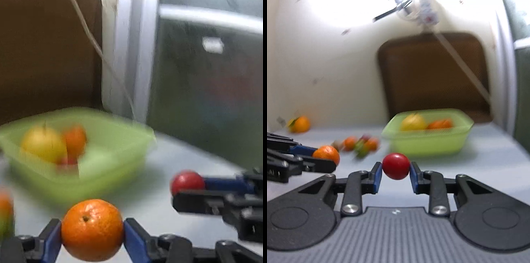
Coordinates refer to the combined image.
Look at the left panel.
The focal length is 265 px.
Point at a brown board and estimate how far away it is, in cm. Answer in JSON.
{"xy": [15, 61], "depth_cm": 43.4}
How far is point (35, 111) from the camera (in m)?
0.508
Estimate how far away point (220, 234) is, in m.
0.261
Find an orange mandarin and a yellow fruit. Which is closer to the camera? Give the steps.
Orange mandarin: pixel (91, 230), depth ≈ 12.4 cm
Yellow fruit: pixel (42, 143), depth ≈ 32.8 cm
Comparison: 12.4 < 32.8
Closer: orange mandarin
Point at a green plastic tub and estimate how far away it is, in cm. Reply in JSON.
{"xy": [125, 164], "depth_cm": 31.5}
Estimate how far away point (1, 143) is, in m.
0.327
